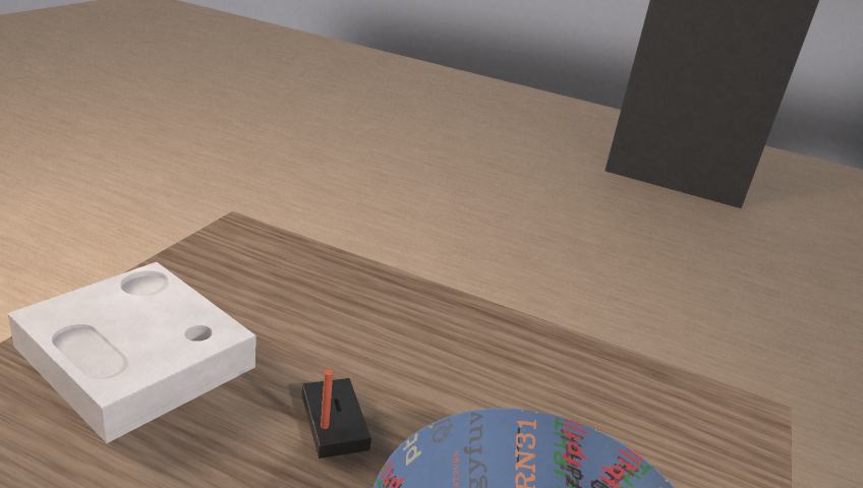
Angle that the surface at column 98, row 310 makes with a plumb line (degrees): 90
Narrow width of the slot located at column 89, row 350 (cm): 3.9
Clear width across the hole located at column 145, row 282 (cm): 4.8
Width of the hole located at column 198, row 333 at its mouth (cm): 2.6
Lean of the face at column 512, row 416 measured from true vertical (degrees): 14
